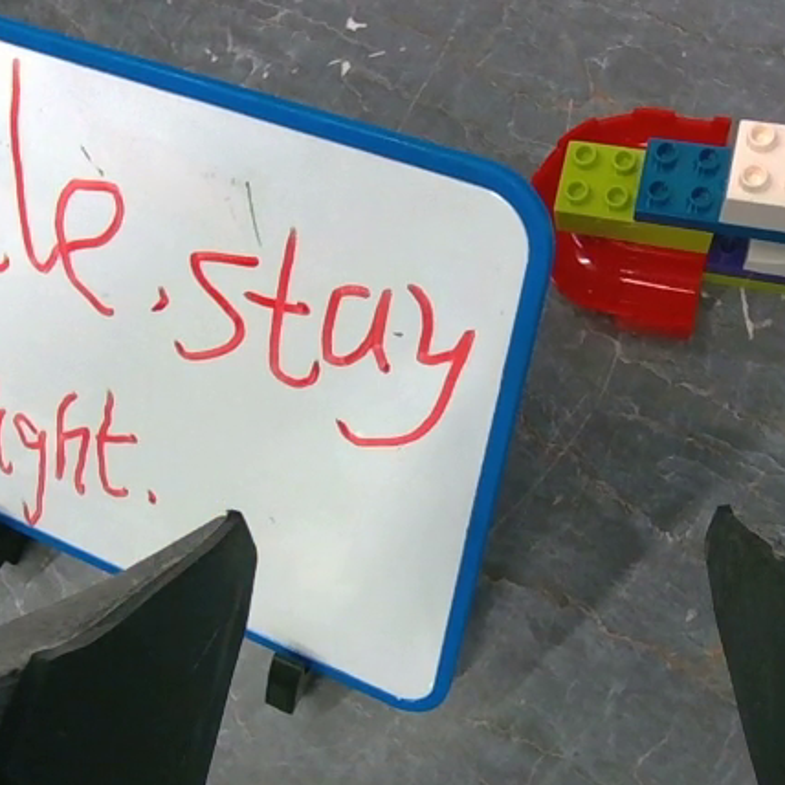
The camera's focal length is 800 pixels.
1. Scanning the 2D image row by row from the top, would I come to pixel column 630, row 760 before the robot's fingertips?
Nope.
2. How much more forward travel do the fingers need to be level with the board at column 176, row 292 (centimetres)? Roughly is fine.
11 centimetres.
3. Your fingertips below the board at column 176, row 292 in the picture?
Yep.
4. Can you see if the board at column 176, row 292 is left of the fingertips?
Yep.
